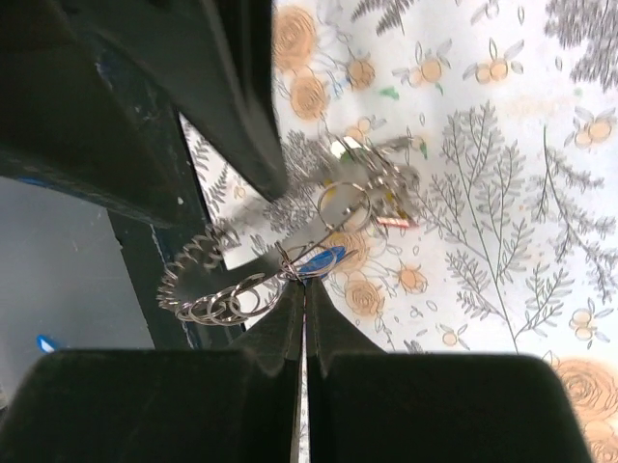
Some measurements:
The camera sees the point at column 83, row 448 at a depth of 0.03 m.
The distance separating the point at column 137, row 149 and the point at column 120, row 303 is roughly 0.33 m.
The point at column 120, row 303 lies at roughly 0.40 m from the camera.
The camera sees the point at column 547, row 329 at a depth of 0.23 m.
